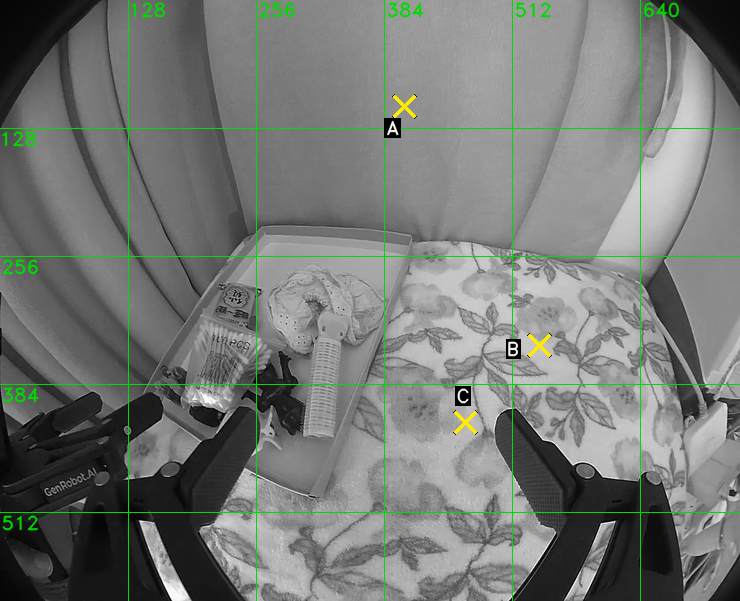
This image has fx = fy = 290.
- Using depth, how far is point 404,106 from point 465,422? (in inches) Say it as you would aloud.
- Twelve inches.
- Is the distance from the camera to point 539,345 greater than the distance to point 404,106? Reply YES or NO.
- YES.
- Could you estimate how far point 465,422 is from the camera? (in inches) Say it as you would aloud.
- Nine inches.
